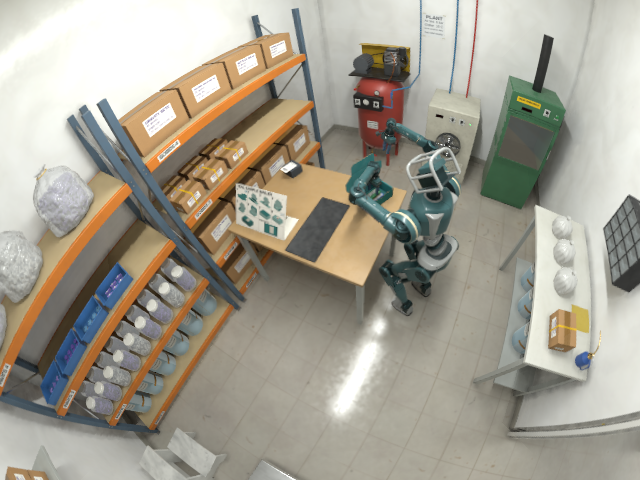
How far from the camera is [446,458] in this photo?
136.1 cm

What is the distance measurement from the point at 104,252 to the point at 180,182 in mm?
761

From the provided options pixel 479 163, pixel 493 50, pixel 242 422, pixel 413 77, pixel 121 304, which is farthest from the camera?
pixel 479 163

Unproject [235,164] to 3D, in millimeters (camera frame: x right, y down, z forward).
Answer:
(-602, -538, 1808)

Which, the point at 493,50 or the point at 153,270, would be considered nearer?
the point at 153,270

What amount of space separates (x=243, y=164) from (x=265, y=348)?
147.6cm

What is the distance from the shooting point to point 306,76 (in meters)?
2.100

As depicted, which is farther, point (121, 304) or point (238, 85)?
point (238, 85)

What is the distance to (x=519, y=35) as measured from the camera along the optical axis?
5.322ft

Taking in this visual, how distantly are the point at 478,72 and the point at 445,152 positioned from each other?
1052mm

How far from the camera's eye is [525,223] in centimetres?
245.3

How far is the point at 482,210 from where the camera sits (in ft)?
8.677

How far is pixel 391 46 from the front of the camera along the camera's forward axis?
2258 millimetres

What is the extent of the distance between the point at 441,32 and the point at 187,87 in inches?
102.44

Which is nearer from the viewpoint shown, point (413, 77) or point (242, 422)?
point (242, 422)

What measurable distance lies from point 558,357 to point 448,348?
0.994m

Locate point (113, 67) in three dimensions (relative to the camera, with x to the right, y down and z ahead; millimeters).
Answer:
(-1274, -1064, 1073)

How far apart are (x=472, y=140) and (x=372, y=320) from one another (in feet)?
6.772

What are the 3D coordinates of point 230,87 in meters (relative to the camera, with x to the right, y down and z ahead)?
(-0.593, -1.011, 1.526)

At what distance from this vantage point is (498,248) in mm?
2335

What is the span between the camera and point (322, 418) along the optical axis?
171.0cm

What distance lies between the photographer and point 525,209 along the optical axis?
8.414ft

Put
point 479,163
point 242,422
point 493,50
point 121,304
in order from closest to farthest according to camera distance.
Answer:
point 121,304 → point 242,422 → point 493,50 → point 479,163
